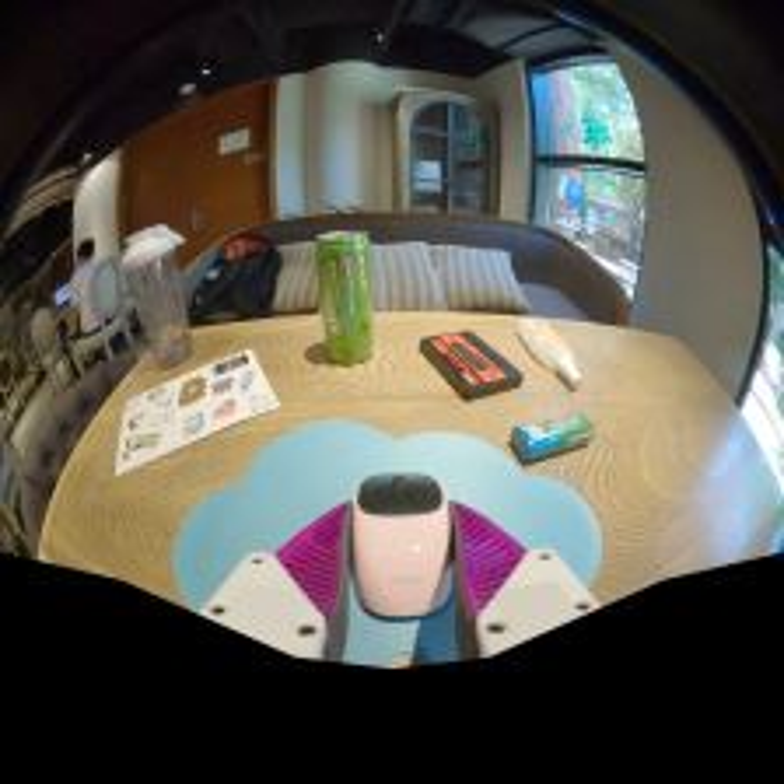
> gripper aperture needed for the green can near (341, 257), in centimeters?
Best guess: 5.2 centimeters.
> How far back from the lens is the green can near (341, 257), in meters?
Approximately 0.278 meters.
